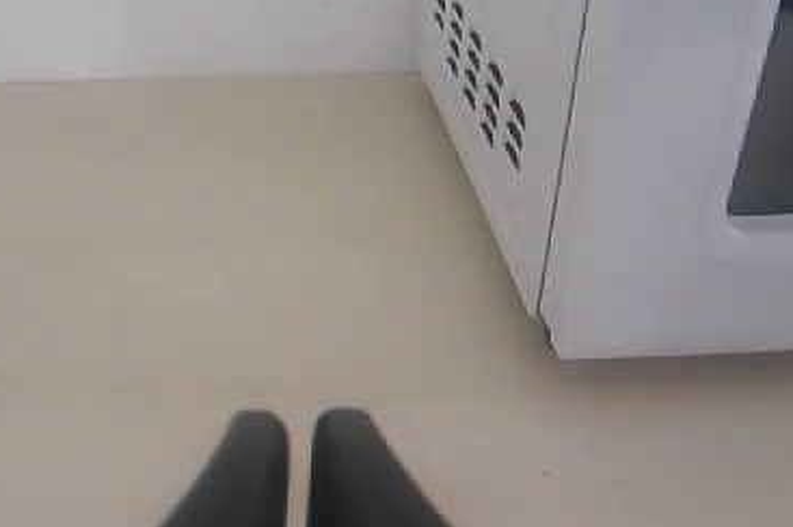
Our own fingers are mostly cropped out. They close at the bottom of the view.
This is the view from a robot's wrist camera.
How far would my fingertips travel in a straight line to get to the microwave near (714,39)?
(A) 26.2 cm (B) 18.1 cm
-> A
